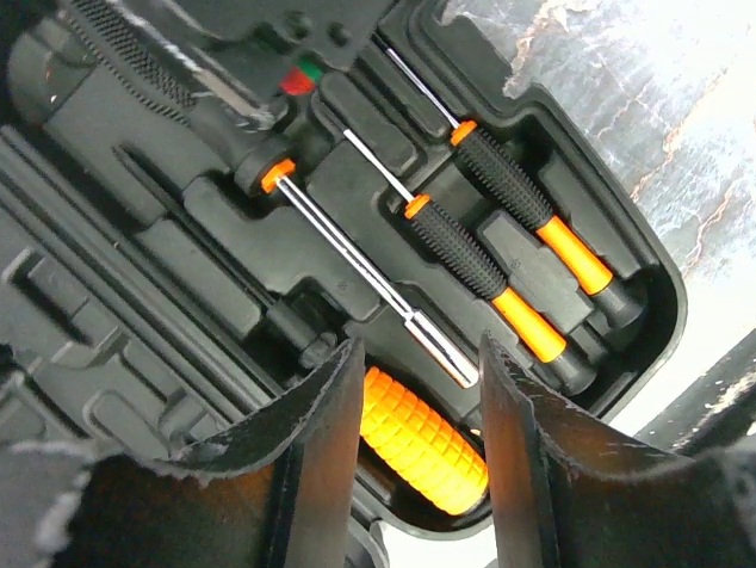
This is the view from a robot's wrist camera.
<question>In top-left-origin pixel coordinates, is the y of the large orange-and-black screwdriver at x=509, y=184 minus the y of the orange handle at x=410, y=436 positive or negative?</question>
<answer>Negative.</answer>
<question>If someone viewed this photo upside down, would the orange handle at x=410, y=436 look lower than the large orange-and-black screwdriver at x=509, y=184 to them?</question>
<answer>No.</answer>
